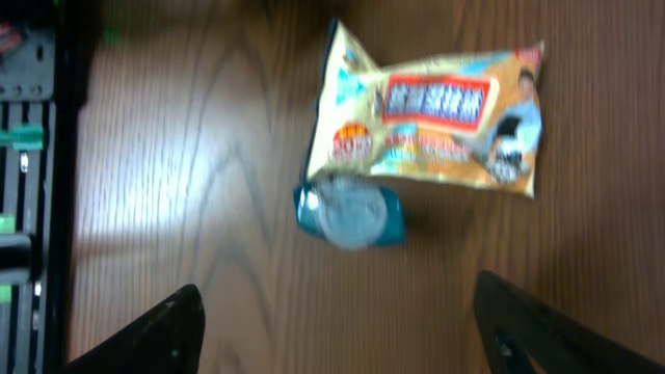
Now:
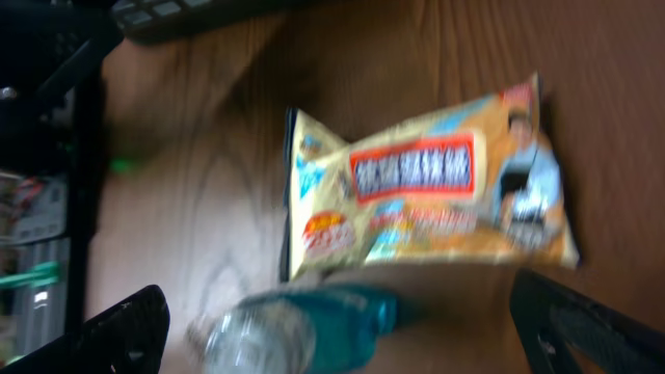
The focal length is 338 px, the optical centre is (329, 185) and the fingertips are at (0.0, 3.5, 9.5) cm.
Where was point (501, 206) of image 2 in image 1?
[491, 145]
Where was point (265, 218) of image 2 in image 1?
[278, 121]
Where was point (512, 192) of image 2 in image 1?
[501, 136]
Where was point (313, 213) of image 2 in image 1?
[345, 122]
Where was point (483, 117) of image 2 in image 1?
[502, 69]
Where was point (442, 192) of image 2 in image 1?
[452, 125]
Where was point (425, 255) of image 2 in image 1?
[422, 174]
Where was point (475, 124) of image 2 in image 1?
[495, 73]
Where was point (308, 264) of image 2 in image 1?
[330, 166]
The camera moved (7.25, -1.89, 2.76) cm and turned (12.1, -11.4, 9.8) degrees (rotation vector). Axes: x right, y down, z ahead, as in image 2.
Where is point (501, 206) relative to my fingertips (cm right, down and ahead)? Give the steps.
Same point in image 1: (491, 145)
Lens distortion: small
Without the rotation = (491, 145) rotated by (-12.1, 11.4, -9.8) degrees = (576, 180)
Parallax in x = 576 - 501 = 75 px
Pixels from centre = 576 - 329 = 247 px
Depth = (focal length · move right - pixels from centre · move ahead) / parallax = (338 · 7.25 - 247 · 2.76) / 75 = (2450.5 - 681.72) / 75 = 1768.78 / 75 = 23.6 cm
Right of the camera = (x - centre x) · depth / focal length = (501 - 329) · 23.6 / 338 = 12.0 cm
Down from the camera = (y - centre y) · depth / focal length = (206 - 185) · 23.6 / 338 = 1.5 cm
Offset = (right, down, depth) - fingertips = (12.0, 1.5, 23.6) - (0.0, 3.5, 9.5) = (12.0, -2.0, 14.1) cm
Between the fingers? no
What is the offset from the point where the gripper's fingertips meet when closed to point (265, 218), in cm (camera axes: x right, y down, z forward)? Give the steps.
Same point in image 1: (278, 121)
Lens distortion: small
Without the rotation = (278, 121) rotated by (-12.1, 11.4, -9.8) degrees = (342, 197)
Parallax in x = 342 - 265 = 77 px
Pixels from centre = 342 - 329 = 13 px
Depth = (focal length · move right - pixels from centre · move ahead) / parallax = (338 · 7.25 - 13 · 2.76) / 77 = (2450.5 - 35.88) / 77 = 2414.62 / 77 = 31.4 cm
Right of the camera = (x - centre x) · depth / focal length = (265 - 329) · 31.4 / 338 = -5.9 cm
Down from the camera = (y - centre y) · depth / focal length = (218 - 185) · 31.4 / 338 = 3.1 cm
Offset = (right, down, depth) - fingertips = (-5.9, 3.1, 31.4) - (0.0, 3.5, 9.5) = (-5.9, -0.4, 21.9) cm
Between the fingers? no
